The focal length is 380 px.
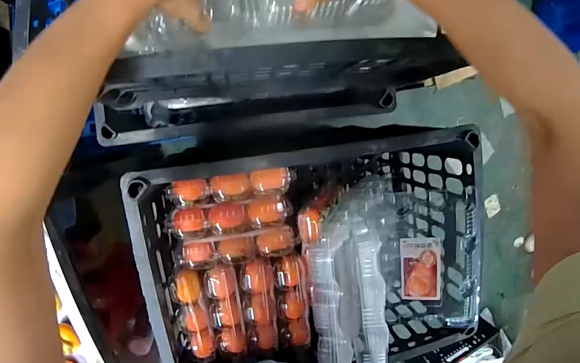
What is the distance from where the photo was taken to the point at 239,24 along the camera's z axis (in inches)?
16.31

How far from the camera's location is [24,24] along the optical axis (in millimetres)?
234

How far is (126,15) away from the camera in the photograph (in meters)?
0.222

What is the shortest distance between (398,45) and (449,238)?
1.319 ft

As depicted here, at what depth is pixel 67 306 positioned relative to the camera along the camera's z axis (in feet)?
1.437

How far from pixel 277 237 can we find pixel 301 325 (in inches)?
5.76

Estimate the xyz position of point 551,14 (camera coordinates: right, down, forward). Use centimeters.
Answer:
(111.8, -63.3, 117.2)

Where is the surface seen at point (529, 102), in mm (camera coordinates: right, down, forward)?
(160, -45, 209)

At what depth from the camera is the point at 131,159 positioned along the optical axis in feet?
3.926

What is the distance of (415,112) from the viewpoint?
1474mm

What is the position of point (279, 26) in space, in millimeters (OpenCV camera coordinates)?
(-10, -181, 414)

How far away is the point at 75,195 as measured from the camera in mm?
929

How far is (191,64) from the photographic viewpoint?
0.264 meters

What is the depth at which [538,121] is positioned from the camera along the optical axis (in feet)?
0.677
